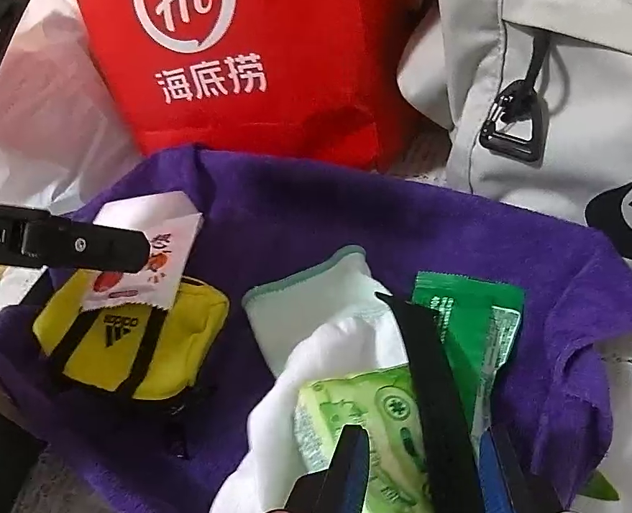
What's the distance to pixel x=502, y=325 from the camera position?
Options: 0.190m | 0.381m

0.190m

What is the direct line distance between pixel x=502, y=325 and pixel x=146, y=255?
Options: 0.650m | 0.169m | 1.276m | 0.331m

0.169m

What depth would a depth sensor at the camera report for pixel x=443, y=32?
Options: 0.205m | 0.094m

0.205m

